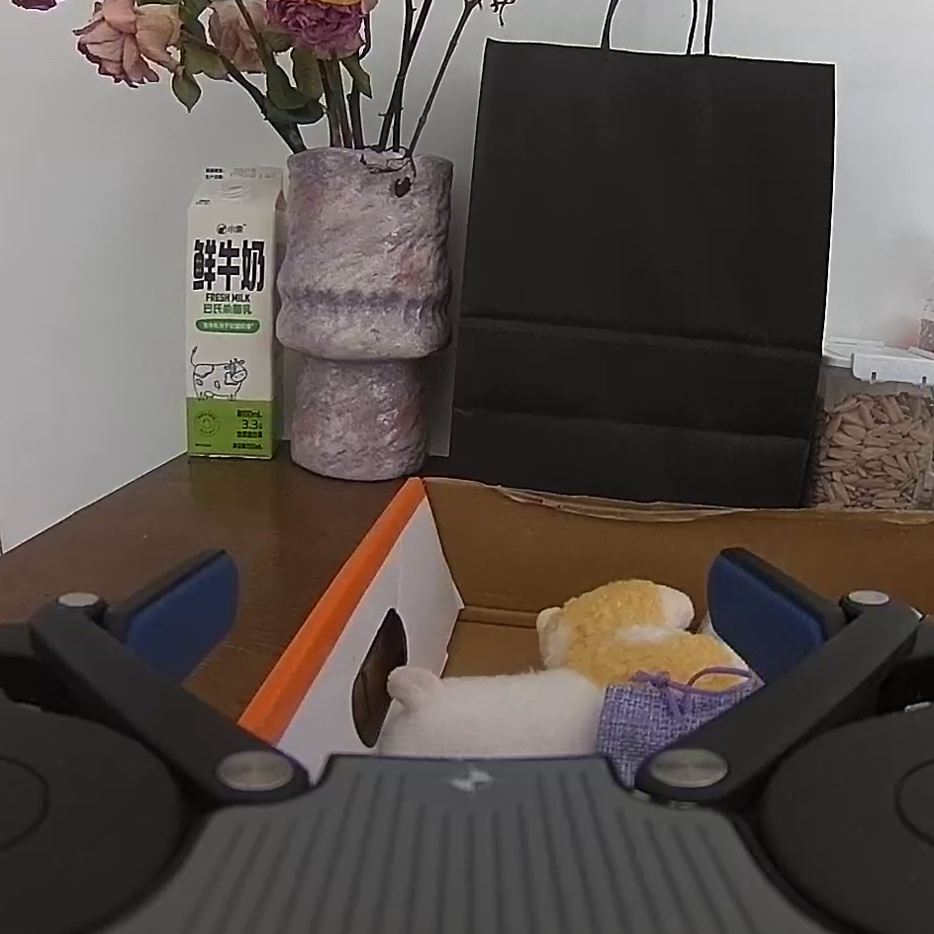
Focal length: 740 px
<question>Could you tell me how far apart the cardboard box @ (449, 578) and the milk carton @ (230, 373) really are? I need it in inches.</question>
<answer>I'd say 12.1 inches.</answer>
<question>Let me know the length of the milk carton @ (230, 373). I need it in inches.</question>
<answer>About 9.2 inches.</answer>
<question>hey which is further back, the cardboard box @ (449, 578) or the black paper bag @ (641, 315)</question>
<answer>The black paper bag is farther.</answer>
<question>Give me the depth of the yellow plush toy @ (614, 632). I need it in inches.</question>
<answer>The camera is 9.4 inches from the yellow plush toy @ (614, 632).</answer>
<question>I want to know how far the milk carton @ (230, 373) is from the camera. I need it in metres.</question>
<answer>Approximately 0.568 metres.</answer>
